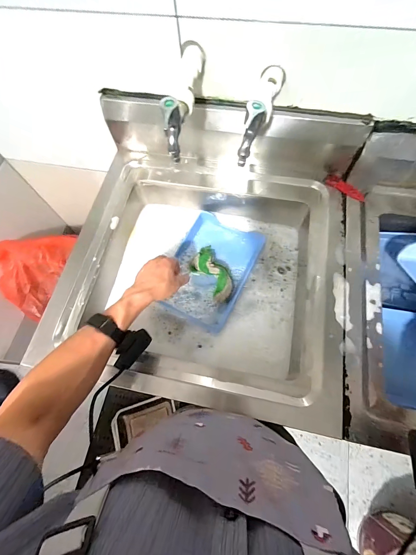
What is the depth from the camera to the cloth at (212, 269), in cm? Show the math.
Opposite edges: (196, 253), (230, 295)
Actual size parallel to the image plane: about 13.6 cm
Apparent size = sqrt((230 - 196)^2 + (295 - 253)^2) = 54 px
Focal length: about 260 px
Distance = focal length * actual size / apparent size = 260 * 13.6 / 54 = 65.5 cm
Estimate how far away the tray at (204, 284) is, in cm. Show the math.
Opposite edges: (257, 231), (208, 332)
Actual size parallel to the image plane: about 29.3 cm
Apparent size = sqrt((257 - 208)^2 + (332 - 231)^2) = 112 px
Distance = focal length * actual size / apparent size = 260 * 29.3 / 112 = 68.0 cm
